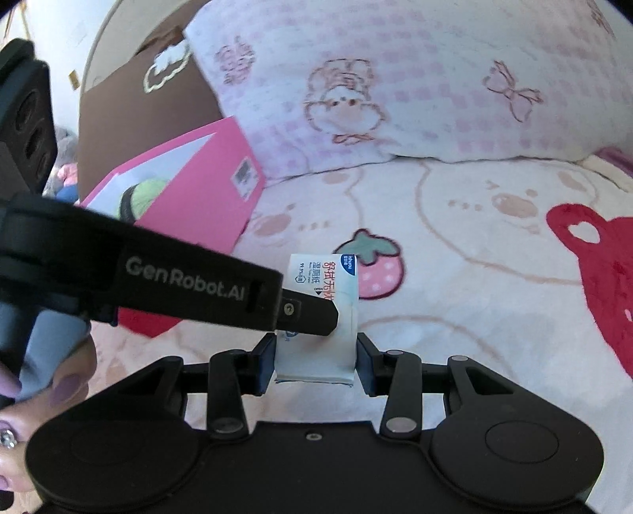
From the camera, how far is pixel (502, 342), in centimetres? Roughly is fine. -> That's 17 cm.
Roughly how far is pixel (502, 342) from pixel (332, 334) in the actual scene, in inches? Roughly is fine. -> It's about 5 in.
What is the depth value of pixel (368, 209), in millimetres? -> Close to 288 mm.
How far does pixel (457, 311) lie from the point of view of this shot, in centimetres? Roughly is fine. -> 19 cm from the camera.
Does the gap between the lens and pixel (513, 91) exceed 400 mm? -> nope
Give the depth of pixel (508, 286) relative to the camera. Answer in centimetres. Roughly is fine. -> Approximately 19 cm.
